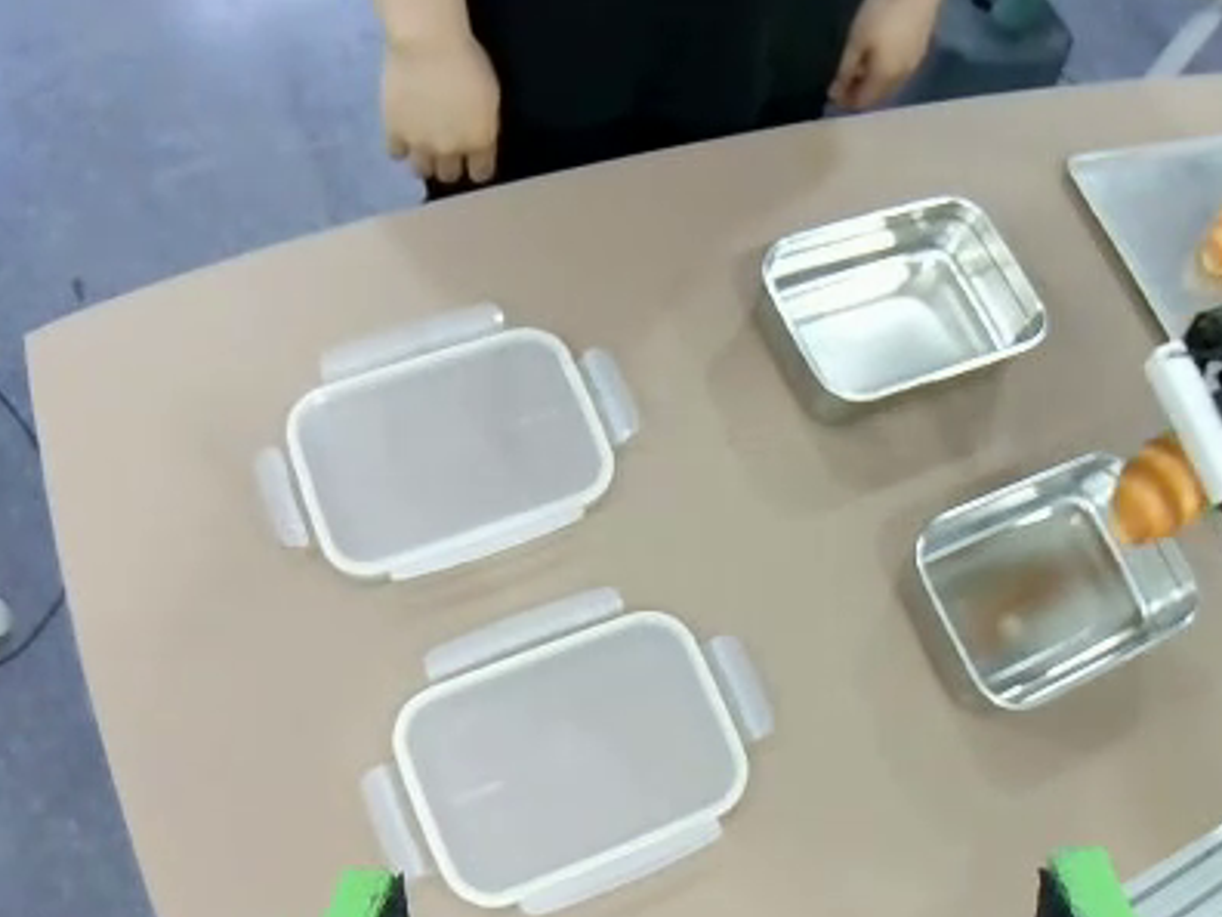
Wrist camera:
the tray at (899, 301) - width ... 122 millimetres.
range to the tray at (899, 301) ... 782 millimetres.
